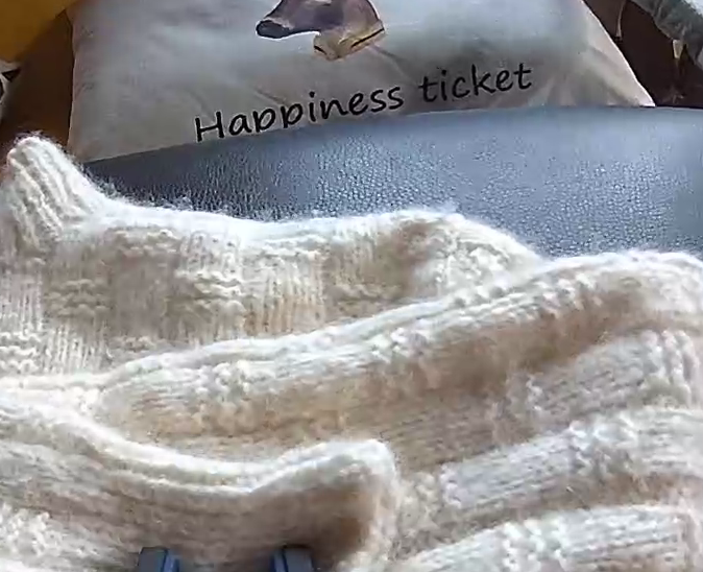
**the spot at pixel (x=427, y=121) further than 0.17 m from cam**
Yep

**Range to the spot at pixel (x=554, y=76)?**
Around 0.494 m

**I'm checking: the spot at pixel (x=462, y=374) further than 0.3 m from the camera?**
Nope

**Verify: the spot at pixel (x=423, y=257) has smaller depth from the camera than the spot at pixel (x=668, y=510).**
Nope

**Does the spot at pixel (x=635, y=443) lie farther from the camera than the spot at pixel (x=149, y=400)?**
Nope

